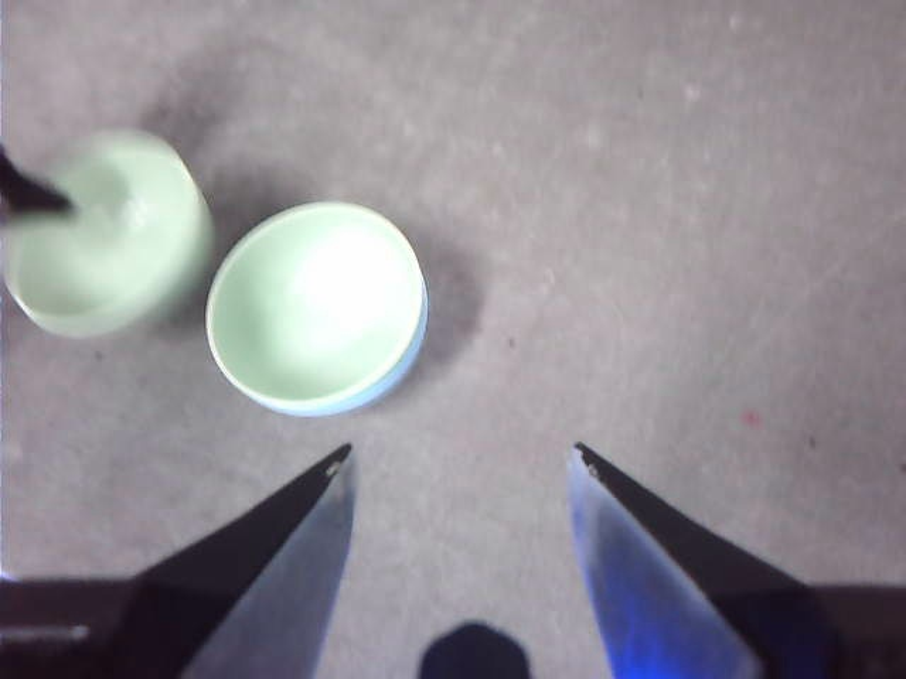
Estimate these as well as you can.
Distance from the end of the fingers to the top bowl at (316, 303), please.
Around 34.3cm.
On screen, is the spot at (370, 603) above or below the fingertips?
Below.
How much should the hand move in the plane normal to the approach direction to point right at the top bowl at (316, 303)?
Left by 10.5cm, down by 7.0cm.
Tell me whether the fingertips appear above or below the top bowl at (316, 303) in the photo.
Below.
